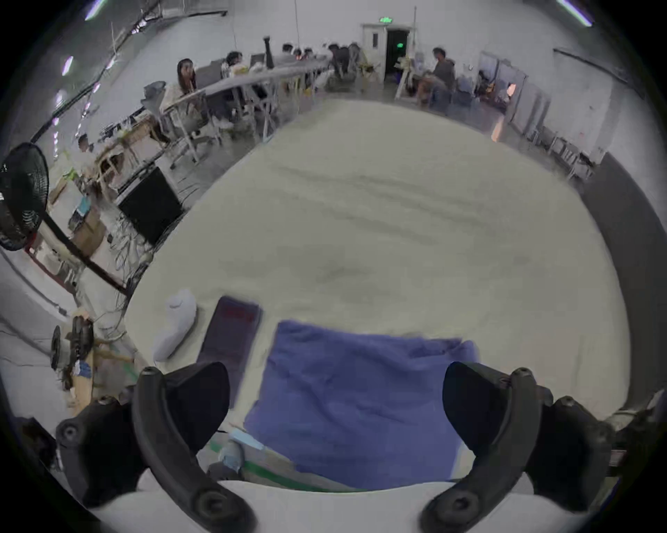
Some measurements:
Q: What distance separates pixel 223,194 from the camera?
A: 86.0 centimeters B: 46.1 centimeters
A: B
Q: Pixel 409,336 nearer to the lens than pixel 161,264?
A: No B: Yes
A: B
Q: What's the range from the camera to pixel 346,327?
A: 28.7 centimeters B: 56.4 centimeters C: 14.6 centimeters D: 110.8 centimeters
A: A
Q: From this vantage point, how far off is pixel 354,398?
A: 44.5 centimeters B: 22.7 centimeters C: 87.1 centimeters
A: B
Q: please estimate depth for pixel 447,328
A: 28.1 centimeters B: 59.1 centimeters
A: A
